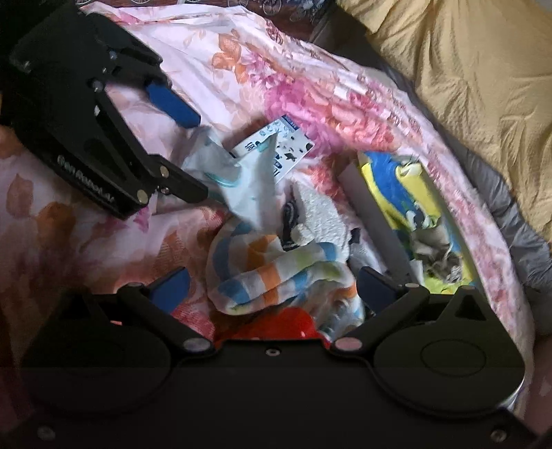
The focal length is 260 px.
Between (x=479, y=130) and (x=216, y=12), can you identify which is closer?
(x=216, y=12)

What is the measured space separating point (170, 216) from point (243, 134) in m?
0.12

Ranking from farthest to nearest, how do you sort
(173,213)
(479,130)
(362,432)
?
(479,130), (173,213), (362,432)

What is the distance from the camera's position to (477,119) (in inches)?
28.54

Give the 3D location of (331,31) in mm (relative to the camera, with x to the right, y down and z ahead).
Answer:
(272, -1002, 1013)

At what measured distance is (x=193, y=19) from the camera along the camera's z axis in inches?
10.68

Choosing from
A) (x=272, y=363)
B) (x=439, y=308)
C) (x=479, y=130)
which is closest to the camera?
(x=272, y=363)

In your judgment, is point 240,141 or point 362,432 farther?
point 240,141

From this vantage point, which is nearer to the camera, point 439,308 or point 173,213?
point 439,308

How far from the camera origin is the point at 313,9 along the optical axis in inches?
32.45

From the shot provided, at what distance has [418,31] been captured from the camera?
0.75 meters

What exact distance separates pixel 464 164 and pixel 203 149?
1.00 metres

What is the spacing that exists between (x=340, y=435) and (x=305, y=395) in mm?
12

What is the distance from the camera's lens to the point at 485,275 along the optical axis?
48.4 cm

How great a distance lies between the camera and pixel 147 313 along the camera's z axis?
0.07m

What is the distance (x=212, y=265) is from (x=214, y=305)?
2.8 centimetres

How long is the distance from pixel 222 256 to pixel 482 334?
160mm

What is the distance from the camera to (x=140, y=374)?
0.05m

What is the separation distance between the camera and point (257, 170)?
21.9cm

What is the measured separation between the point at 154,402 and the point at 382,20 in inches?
49.50

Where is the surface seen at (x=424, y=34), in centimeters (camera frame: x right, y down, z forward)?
(63.3, -83.6, 74.1)

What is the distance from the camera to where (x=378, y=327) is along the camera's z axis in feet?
0.22

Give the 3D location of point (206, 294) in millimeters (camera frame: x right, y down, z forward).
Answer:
(-49, 45, 169)
